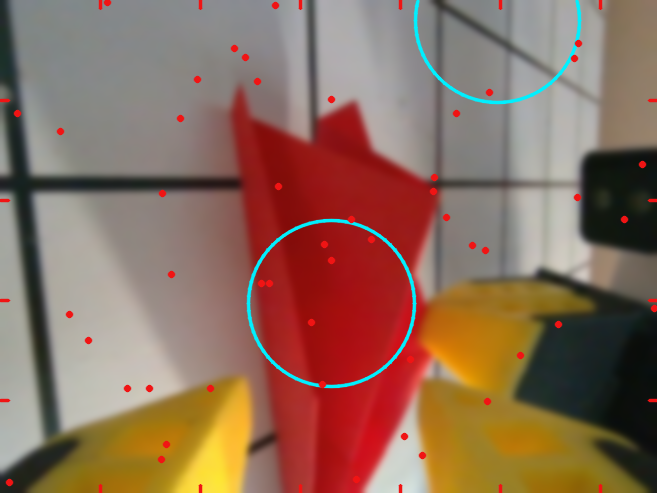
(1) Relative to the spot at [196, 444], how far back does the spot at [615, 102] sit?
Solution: 47.3 centimetres
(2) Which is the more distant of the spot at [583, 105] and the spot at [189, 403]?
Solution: the spot at [583, 105]
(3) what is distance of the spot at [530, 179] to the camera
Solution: 34.5 centimetres
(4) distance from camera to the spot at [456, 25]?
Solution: 23.9 centimetres
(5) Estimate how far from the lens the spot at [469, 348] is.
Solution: 14.0 centimetres
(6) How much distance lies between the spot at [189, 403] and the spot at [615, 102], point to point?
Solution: 65.7 centimetres
